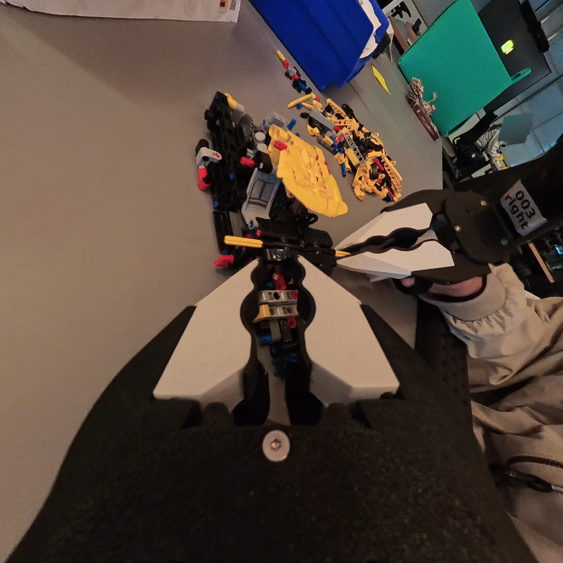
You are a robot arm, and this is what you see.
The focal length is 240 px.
**Question:** Quick one: depth of the blue bin at (313, 40)? Don't use digits.
**Answer:** Thirty-five centimetres.

**Question:** Along the viewing direction, how far away is the green bin at (453, 66)? Don't use digits.
**Answer:** Ninety-six centimetres.

**Question:** Is the surface at (370, 52) out past 80 centimetres from the camera?
**Answer:** No.

**Question:** Which is more close to camera, the surface at (484, 219) or the surface at (231, 115)?
**Answer:** The surface at (231, 115).

**Question:** How far does the camera sit from the surface at (165, 53)? Don't use digits.
**Answer:** Twenty-one centimetres.

**Question:** If you measured from the camera, would the surface at (523, 231) or the surface at (96, 337) be closer?
**Answer:** The surface at (96, 337).

